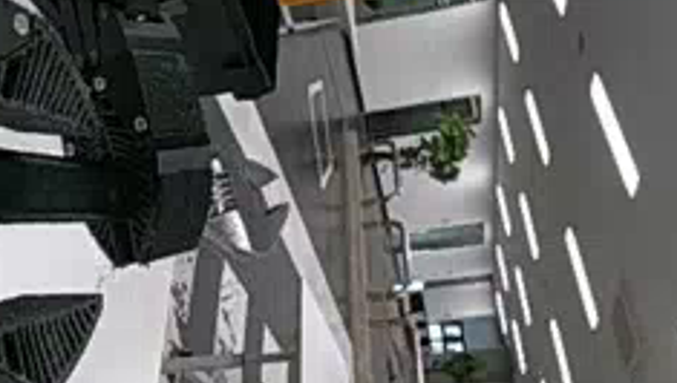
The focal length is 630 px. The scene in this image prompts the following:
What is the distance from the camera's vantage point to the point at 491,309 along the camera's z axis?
433.59 inches

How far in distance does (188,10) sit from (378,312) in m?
7.382

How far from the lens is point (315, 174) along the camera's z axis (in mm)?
6309

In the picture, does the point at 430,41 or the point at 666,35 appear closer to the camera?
the point at 666,35

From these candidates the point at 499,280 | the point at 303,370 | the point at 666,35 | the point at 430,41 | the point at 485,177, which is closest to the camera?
the point at 303,370

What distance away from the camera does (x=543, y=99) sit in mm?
7900

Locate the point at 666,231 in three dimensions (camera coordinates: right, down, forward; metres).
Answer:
(2.408, 0.302, 4.735)

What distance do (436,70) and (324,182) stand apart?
3.432m

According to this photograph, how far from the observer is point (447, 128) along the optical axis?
9.597 m

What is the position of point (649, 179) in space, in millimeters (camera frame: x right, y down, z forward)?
(2402, -85, 4995)

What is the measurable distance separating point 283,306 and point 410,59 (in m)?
5.834

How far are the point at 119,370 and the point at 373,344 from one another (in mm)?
7449

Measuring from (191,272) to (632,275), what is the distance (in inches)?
172.41

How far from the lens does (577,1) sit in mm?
6426

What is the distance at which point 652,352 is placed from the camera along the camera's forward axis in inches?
209.02

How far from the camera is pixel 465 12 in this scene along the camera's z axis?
889.4 centimetres

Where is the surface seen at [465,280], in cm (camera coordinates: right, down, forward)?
(216.6, 155.3, 1092.6)

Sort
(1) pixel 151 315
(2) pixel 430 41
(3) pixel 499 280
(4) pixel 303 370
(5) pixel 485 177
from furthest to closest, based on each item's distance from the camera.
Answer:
(3) pixel 499 280 > (5) pixel 485 177 > (2) pixel 430 41 > (4) pixel 303 370 > (1) pixel 151 315

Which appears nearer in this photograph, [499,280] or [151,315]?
[151,315]

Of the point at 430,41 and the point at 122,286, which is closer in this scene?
the point at 122,286

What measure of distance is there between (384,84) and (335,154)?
2.120 metres

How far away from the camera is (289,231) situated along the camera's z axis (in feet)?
15.309

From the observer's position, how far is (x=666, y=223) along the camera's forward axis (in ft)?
15.477
